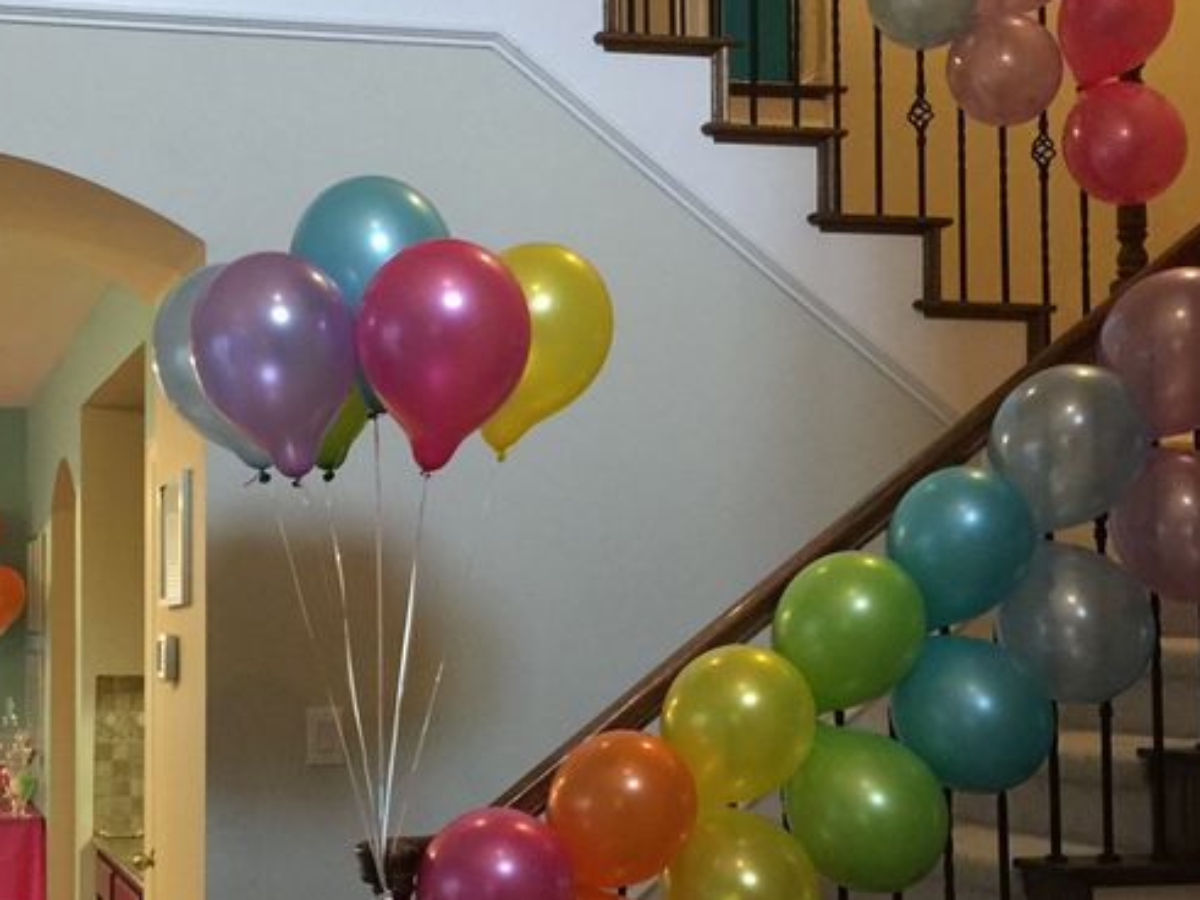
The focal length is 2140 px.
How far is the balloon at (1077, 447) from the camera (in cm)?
339.3
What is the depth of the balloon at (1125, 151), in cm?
467.6
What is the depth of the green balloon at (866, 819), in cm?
335.7
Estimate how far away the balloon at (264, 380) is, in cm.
324.8
